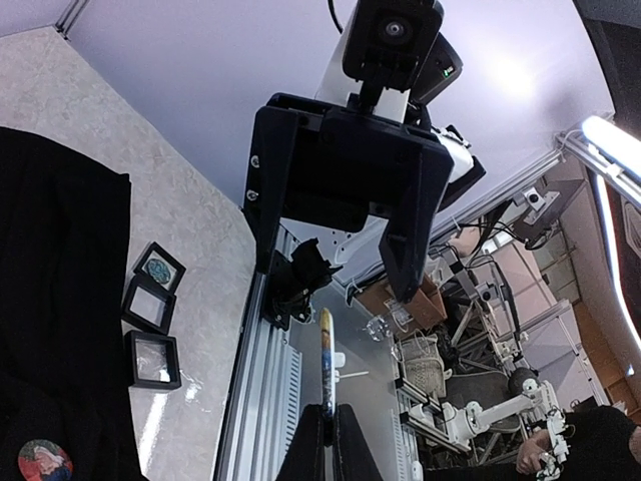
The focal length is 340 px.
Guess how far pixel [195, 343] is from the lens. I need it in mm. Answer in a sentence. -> In this image, the depth of pixel [195, 343] is roughly 479 mm.
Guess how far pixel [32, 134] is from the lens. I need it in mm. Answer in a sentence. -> In this image, the depth of pixel [32, 134] is roughly 383 mm.
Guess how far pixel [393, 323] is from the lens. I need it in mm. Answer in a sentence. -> In this image, the depth of pixel [393, 323] is roughly 1052 mm.
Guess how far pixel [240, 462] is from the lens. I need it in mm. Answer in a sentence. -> In this image, the depth of pixel [240, 462] is roughly 410 mm.
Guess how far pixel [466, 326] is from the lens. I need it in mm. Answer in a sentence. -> In this image, the depth of pixel [466, 326] is roughly 3769 mm.
